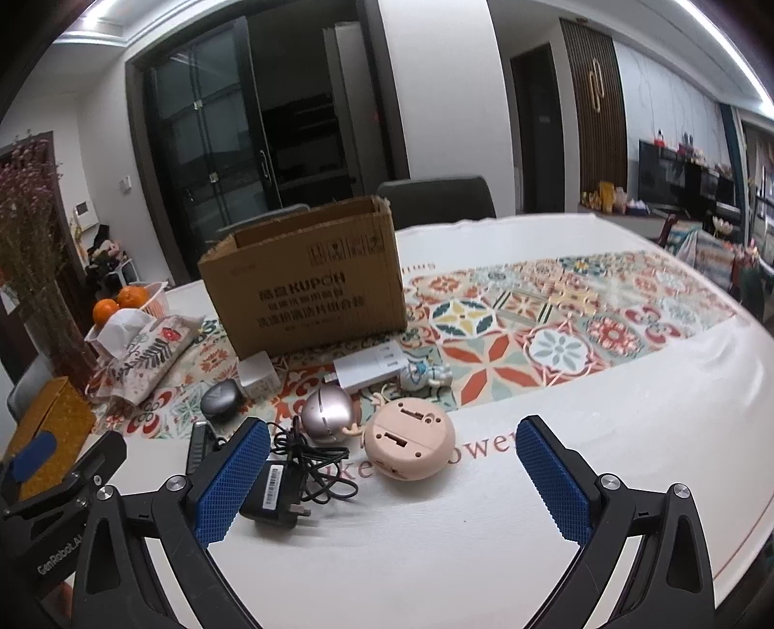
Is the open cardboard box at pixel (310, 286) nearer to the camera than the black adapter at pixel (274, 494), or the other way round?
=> Should be the black adapter.
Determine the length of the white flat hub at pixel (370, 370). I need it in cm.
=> My estimate is 7.5 centimetres.
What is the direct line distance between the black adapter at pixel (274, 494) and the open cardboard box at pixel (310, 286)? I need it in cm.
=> Approximately 22.0 centimetres.
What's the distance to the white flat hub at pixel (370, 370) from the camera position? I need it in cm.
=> Estimated at 30.5 centimetres.
